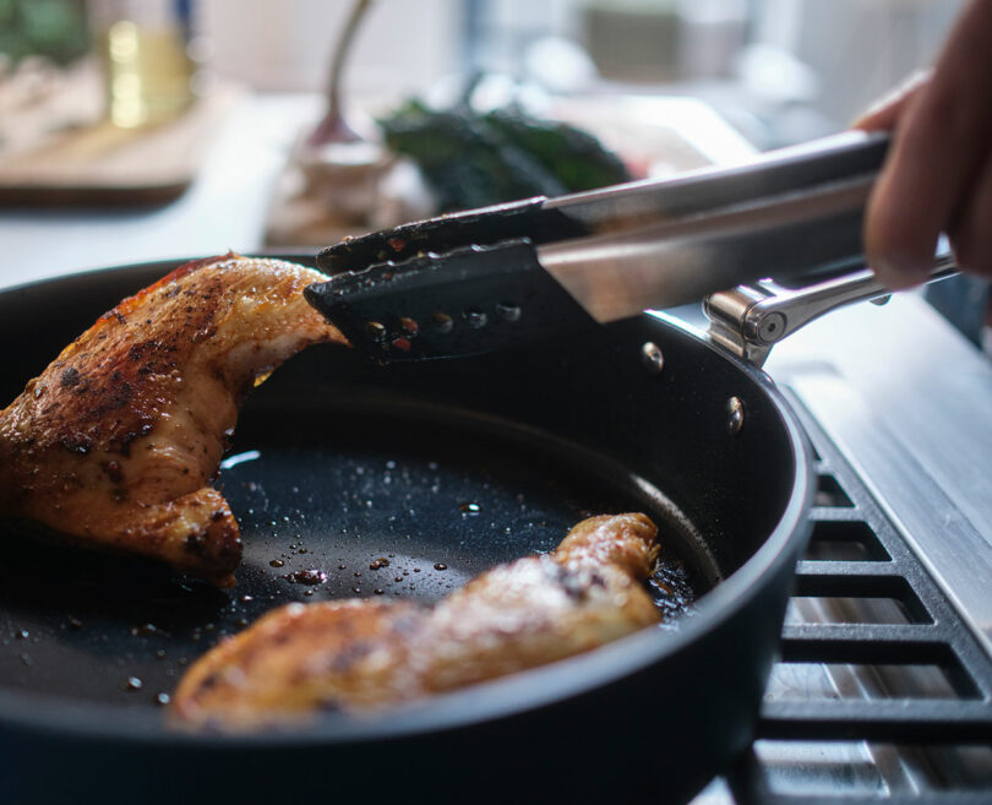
In reality, the metal tongs is 37 mm wide.
Along the camera's viewing axis, the pan handle is 465 mm out.
The estimated distance from the metal tongs at (x=620, y=260) to the pan handle at (x=791, y=308) is 76 mm.
